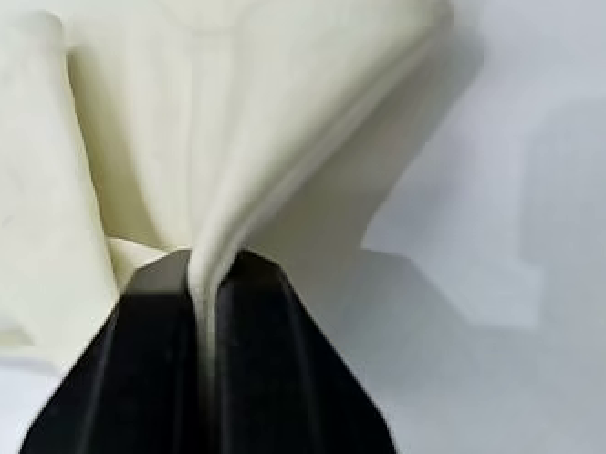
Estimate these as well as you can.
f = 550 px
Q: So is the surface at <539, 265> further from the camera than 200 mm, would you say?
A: nope
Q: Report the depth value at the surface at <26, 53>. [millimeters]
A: approx. 165 mm
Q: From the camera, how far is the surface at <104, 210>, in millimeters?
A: approx. 130 mm
